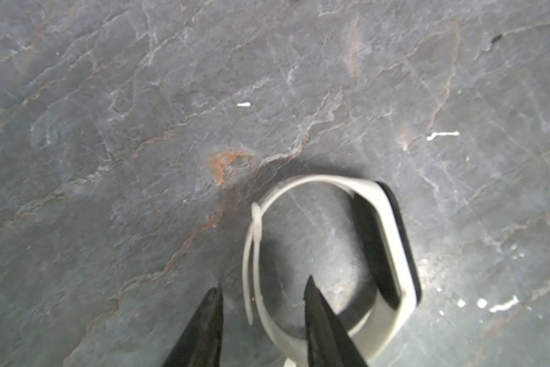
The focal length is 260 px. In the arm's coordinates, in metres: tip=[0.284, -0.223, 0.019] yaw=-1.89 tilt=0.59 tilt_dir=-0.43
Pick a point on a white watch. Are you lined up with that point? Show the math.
White watch: at (390, 251)
Where the gripper would land: (260, 288)
Gap right in the picture ≈ 0.047 m
Gap up in the picture ≈ 0.016 m
Picture right, in the arm's axes = (cos(yaw), sin(yaw)) = (cos(-1.89), sin(-1.89)) = (-0.314, -0.949)
Picture up, in the arm's axes = (-sin(yaw), cos(yaw)) = (0.949, -0.314)
Move = gap right * picture right + gap up * picture up = 0.047 * (-0.314, -0.949) + 0.016 * (0.949, -0.314) = (0.000, -0.050) m
Target = tip + move = (0.284, -0.223) + (0.000, -0.050) = (0.284, -0.273) m
Length of the move = sqrt(0.000^2 + (-0.050)^2) = 0.050 m
Lined up (within 0.02 m)? 0.050 >= 0.02, so no
